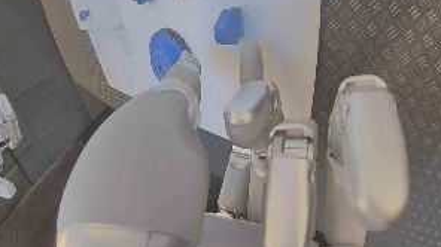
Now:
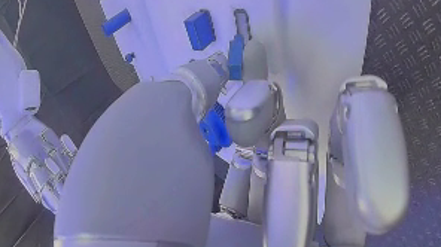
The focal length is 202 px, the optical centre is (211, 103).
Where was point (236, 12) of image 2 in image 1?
out of view
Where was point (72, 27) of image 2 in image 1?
[34, 28]
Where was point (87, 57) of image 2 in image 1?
[48, 61]
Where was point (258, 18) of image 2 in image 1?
out of view
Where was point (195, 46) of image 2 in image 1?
out of view
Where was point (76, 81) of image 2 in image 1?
[37, 86]
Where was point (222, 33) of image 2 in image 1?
out of view
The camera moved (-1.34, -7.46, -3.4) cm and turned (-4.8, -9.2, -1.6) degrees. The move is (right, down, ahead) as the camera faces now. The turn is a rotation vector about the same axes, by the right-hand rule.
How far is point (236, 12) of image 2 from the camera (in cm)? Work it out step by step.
Same point in image 1: out of view, so can't triangulate
Estimated depth ≈ 12.9 cm
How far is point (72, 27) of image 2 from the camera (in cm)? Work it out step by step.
Same point in image 1: (34, 28)
Lens distortion: too large to triangulate
Estimated depth ≈ 96.6 cm
